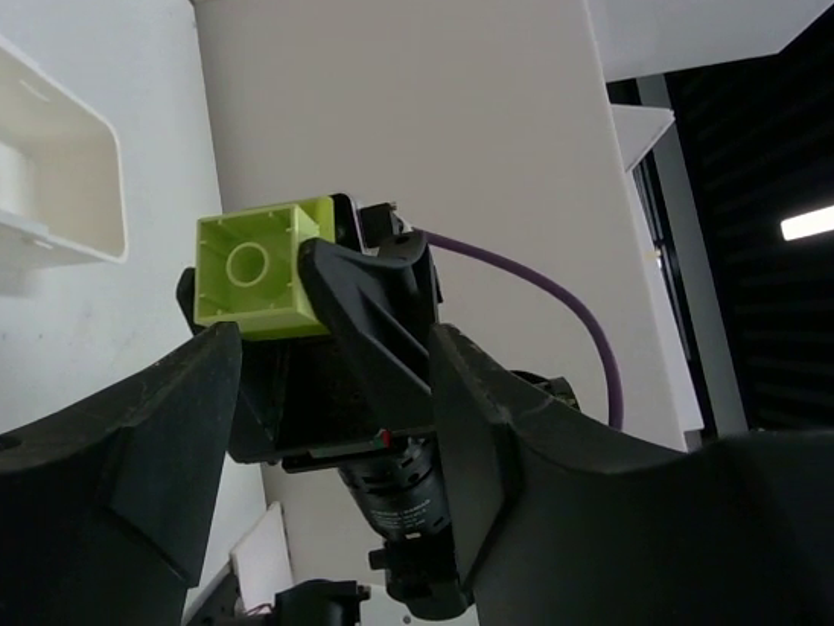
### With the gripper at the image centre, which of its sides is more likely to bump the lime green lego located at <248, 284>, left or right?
Left

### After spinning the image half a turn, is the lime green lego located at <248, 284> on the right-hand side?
Yes

